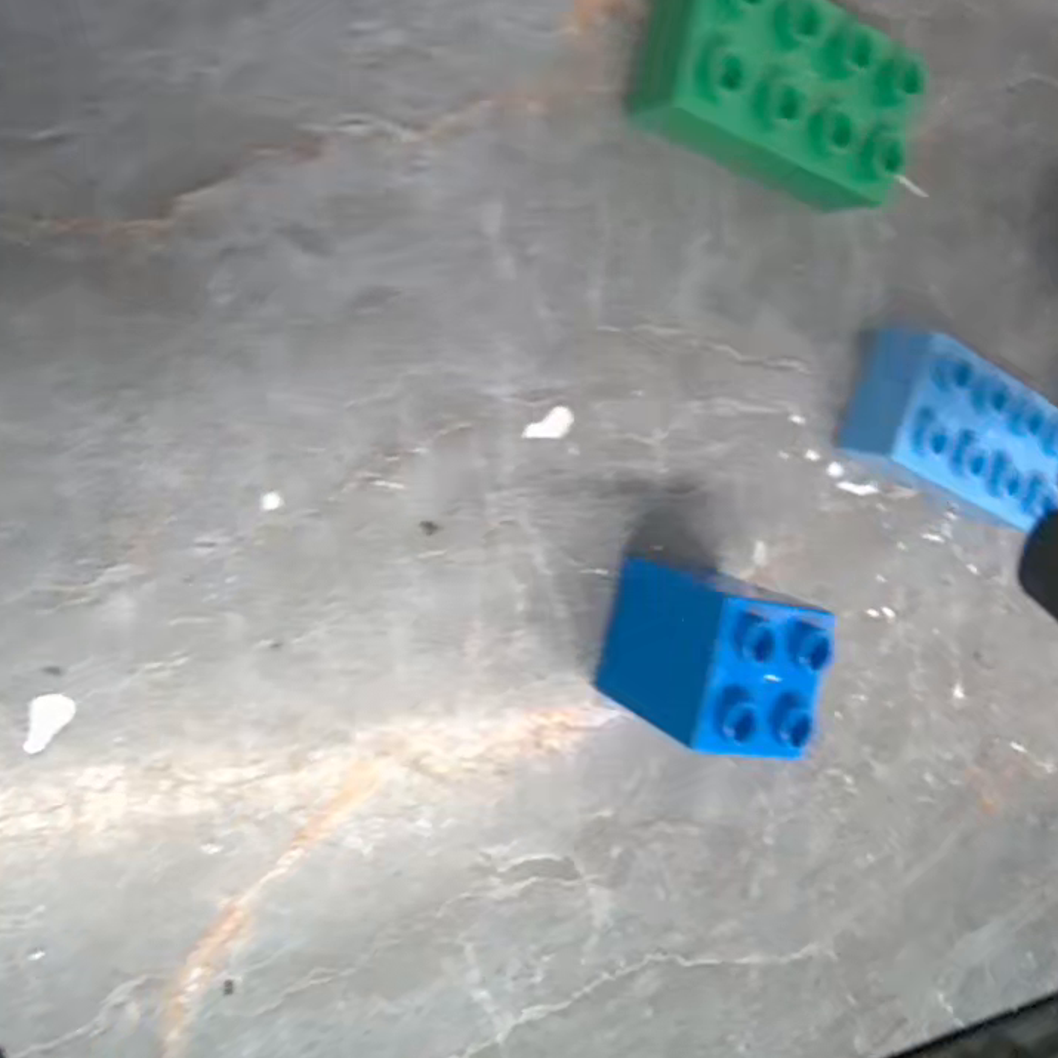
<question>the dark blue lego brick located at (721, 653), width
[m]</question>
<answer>0.033 metres</answer>
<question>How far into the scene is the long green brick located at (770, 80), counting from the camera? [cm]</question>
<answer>20.5 centimetres</answer>
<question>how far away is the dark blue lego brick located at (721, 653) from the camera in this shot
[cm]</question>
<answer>20.3 centimetres</answer>
